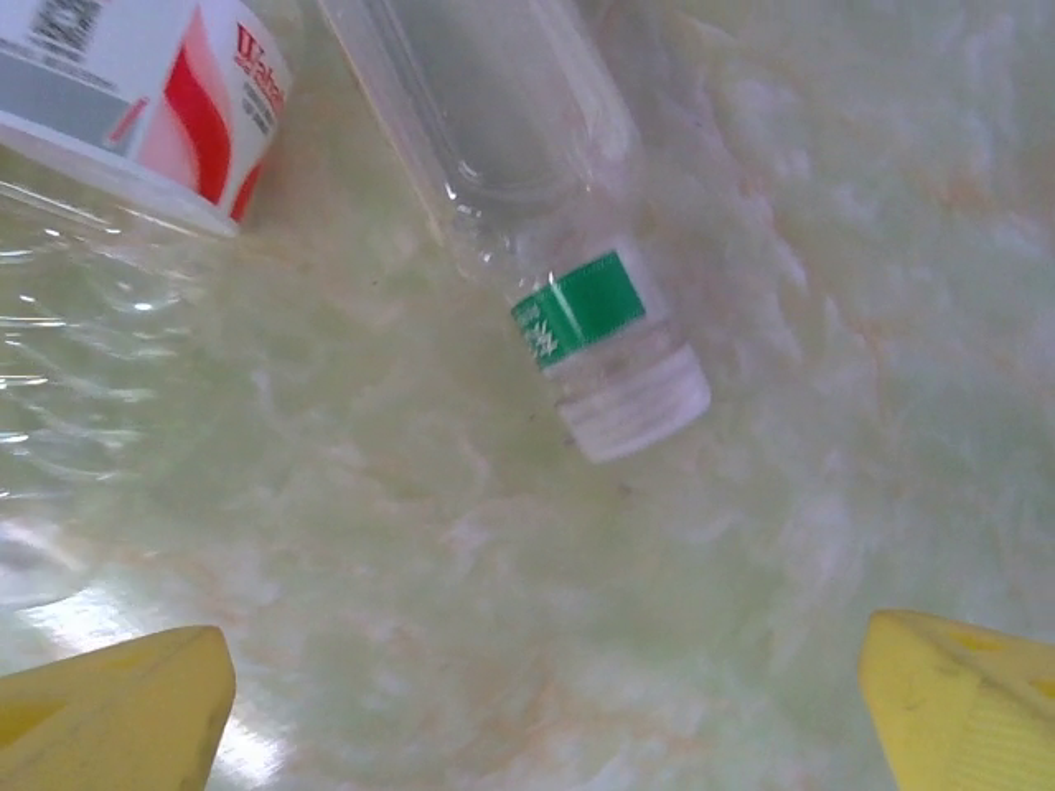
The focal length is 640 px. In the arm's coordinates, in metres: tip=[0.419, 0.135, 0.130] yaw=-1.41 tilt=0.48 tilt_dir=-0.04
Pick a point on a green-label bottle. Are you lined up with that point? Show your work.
Green-label bottle: pixel (531, 206)
Where the gripper would land: (505, 524)
Error right in the picture ≈ 0.006 m
Error up in the picture ≈ 0.086 m
Picture right, in the arm's axes = (cos(yaw), sin(yaw)) = (cos(-1.41), sin(-1.41)) = (0.160, -0.987)
Picture up, in the arm's axes = (-sin(yaw), cos(yaw)) = (0.987, 0.160)
Move = error right × picture right + error up × picture up = 0.006 × (0.160, -0.987) + 0.086 × (0.987, 0.160) = (0.086, 0.008) m
Goal = tip + move = (0.419, 0.135) + (0.086, 0.008) = (0.505, 0.143) m
Length of the move = √(0.086² + 0.008²) = 0.086 m
Lined up (within 0.02 m)? 0.086 ≥ 0.02, so no
